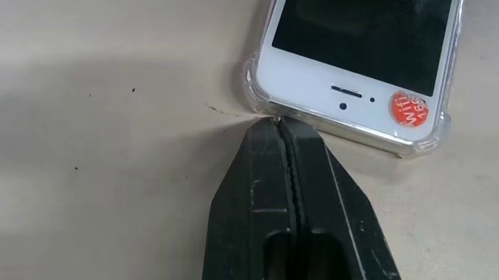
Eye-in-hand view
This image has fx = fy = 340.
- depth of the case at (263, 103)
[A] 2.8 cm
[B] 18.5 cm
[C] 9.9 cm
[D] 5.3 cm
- C
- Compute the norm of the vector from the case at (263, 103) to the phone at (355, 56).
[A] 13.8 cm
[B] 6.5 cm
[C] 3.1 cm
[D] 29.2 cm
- C
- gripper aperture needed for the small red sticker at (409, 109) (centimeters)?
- 1.2 cm
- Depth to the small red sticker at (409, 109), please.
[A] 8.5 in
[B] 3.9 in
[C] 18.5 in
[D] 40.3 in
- B
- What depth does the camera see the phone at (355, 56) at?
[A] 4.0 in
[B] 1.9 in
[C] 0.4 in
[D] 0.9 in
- A
